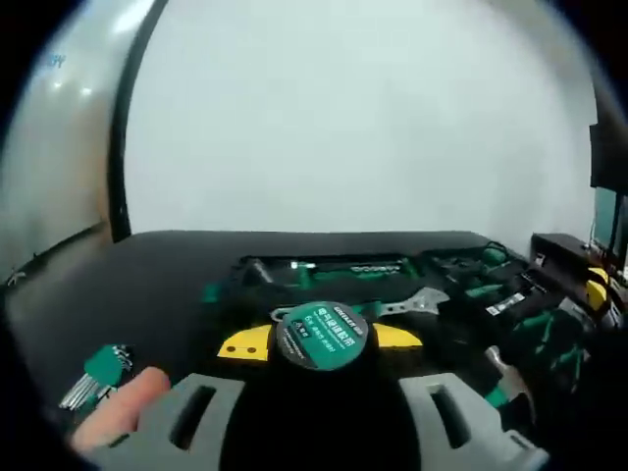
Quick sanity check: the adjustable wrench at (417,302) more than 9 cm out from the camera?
Yep
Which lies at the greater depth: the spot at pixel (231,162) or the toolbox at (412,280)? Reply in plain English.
The spot at pixel (231,162), it's more distant.
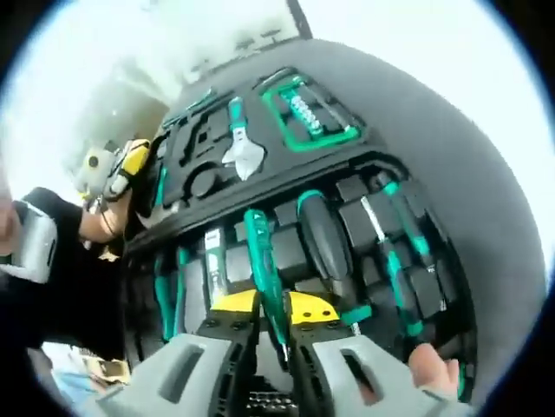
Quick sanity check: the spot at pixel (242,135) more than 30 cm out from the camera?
Nope
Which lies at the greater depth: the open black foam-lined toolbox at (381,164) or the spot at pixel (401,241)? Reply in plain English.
The open black foam-lined toolbox at (381,164), it's more distant.
